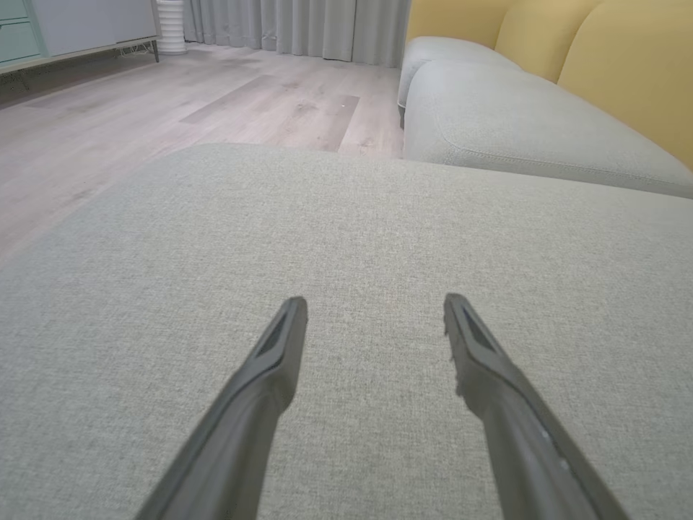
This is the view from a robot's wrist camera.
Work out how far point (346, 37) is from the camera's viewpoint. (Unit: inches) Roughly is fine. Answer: 136 inches
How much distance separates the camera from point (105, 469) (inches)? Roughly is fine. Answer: 6 inches
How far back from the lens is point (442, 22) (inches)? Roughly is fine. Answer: 99 inches
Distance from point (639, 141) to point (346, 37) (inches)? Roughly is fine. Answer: 133 inches
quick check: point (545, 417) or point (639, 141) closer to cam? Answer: point (545, 417)
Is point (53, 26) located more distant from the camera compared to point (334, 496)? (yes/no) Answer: yes
